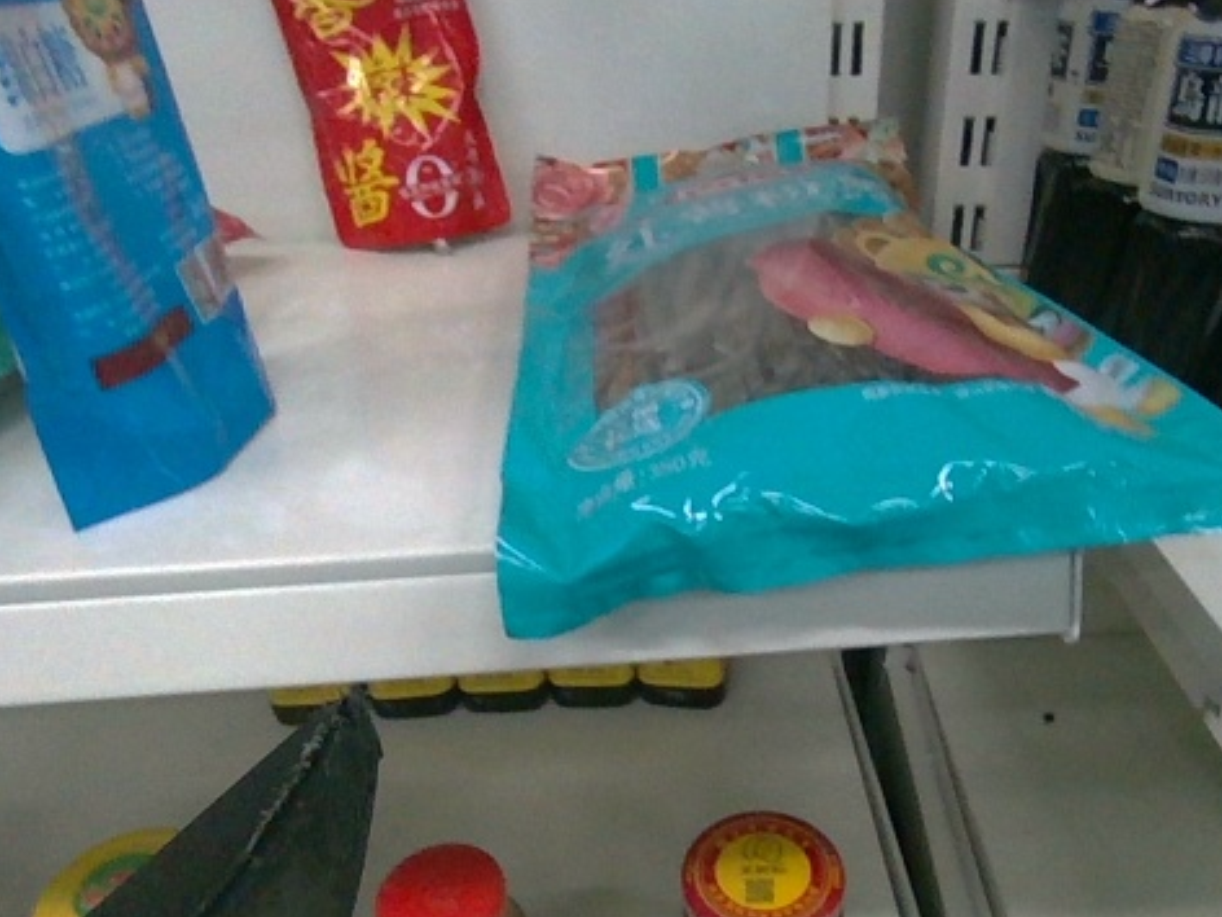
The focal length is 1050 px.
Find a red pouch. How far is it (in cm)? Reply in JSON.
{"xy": [366, 1], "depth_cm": 51.1}
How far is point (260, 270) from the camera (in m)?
0.527
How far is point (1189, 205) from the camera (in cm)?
41.1
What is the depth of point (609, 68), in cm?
55.0
